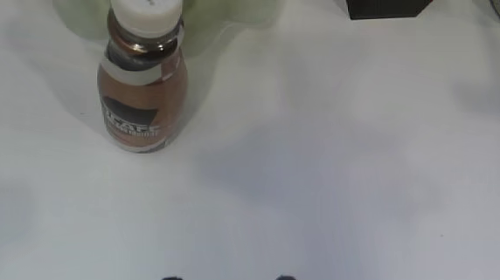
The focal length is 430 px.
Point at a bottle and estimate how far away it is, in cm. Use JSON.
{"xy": [143, 71], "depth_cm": 23.2}
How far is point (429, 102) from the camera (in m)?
0.405
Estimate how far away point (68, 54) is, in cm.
34.9
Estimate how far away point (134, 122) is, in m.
0.276
